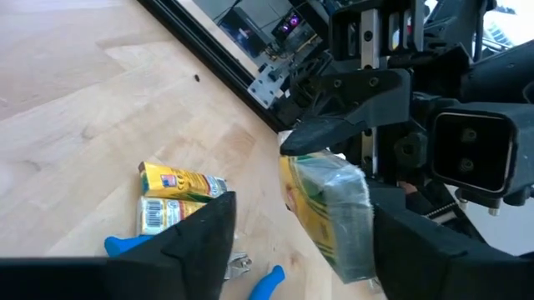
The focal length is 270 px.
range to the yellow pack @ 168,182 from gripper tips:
6.7 inches.
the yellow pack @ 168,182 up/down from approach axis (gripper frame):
Down 2.1 inches.
